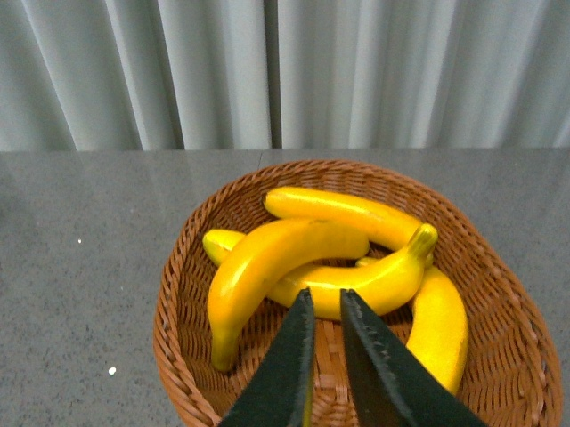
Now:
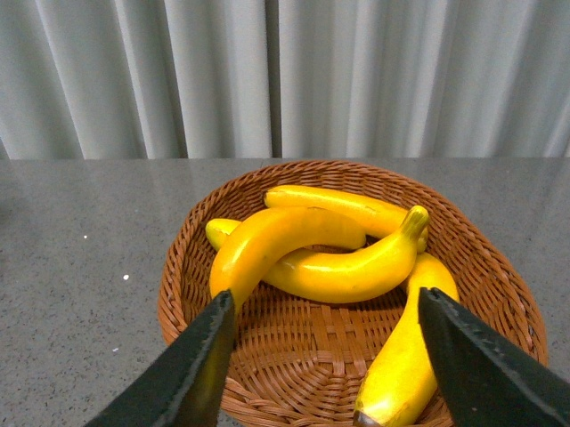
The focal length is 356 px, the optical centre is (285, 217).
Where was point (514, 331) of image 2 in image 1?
[526, 364]
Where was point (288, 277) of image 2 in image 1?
[289, 292]
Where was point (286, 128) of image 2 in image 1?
[286, 118]
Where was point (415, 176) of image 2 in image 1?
[420, 171]
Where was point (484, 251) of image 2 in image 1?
[495, 269]
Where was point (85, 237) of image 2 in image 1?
[80, 241]
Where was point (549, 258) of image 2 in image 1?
[558, 264]
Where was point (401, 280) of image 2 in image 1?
[407, 300]
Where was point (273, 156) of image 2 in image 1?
[273, 146]
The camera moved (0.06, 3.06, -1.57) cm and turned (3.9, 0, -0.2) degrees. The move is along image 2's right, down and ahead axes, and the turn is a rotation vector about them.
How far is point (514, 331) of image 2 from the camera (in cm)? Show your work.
Same point in image 1: (526, 364)
Lens distortion: small
With the camera's turn undone = (526, 364) rotated by (-3.9, 0, 0.2) degrees = (533, 394)
Disparity in y = 394 − 331 = 63 px
Pixels from centre = 394 − 217 = 177 px
Depth = (focal length × move down − pixels from centre × move ahead) / disparity = (356 × 3.06 − 177 × (-1.57)) / 63 = (1089.36 − (-277.89)) / 63 = 1367.25 / 63 = 21.7 cm
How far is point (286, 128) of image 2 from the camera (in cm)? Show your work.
Same point in image 1: (286, 118)
Lens distortion: small
With the camera's turn undone = (286, 118) rotated by (-3.9, 0, 0.2) degrees = (286, 144)
Disparity in y = 144 − 128 = 16 px
Pixels from centre = 144 − 217 = -73 px
Depth = (focal length × move down − pixels from centre × move ahead) / disparity = (356 × 3.06 − (-73) × (-1.57)) / 16 = (1089.36 − 114.61) / 16 = 974.75 / 16 = 60.9 cm
